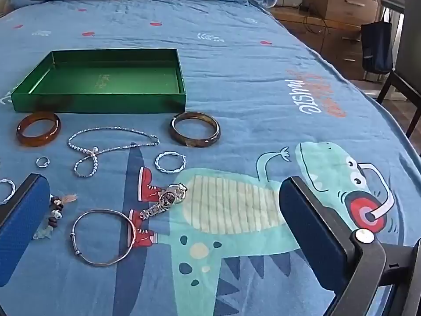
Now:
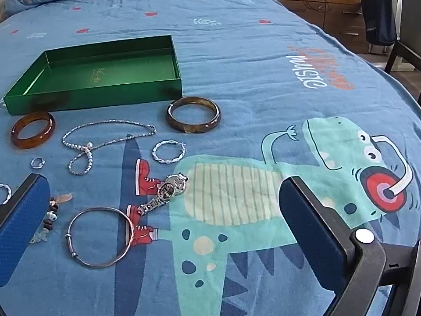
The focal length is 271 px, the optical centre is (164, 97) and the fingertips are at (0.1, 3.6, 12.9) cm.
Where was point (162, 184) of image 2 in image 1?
[163, 192]
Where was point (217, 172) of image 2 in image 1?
[214, 185]
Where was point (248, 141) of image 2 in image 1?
[244, 159]
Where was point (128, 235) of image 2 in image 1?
[130, 237]
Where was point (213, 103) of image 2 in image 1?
[214, 120]
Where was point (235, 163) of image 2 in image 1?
[231, 177]
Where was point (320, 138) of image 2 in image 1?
[311, 160]
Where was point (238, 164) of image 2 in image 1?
[234, 179]
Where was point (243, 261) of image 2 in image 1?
[236, 264]
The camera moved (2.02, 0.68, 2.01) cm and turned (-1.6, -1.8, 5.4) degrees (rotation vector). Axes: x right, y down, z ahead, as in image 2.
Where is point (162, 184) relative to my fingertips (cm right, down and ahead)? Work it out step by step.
Same point in image 1: (163, 192)
Lens distortion: small
Without the rotation = (163, 192) rotated by (1.6, 1.8, -5.4) degrees = (180, 183)
Disparity in x = 180 - 162 = 18 px
Pixels from centre = 180 - 164 = 16 px
Depth = (focal length * move right - pixels from centre * move ahead) / disparity = (271 * 2.02 - 16 * 2.01) / 18 = (547.42 - 32.16) / 18 = 515.26 / 18 = 28.6 cm
Right of the camera: about -0.3 cm
Down from the camera: about 9.5 cm
Offset = (right, down, depth) - fingertips = (-0.3, 9.5, 28.6) - (0.1, 3.6, 12.9) = (-0.4, 5.9, 15.7) cm
Is that point where the fingertips would close? no
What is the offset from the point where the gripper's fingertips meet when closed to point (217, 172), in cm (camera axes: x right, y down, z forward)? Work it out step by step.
Same point in image 1: (214, 185)
Lens distortion: too large to triangulate
Estimated depth: about 28.9 cm
Right of the camera: about 5.8 cm
Down from the camera: about 8.4 cm
Offset = (right, down, depth) - fingertips = (5.8, 8.4, 28.9) - (0.1, 3.6, 12.9) = (5.7, 4.8, 16.0) cm
Is that point where the fingertips would close? no
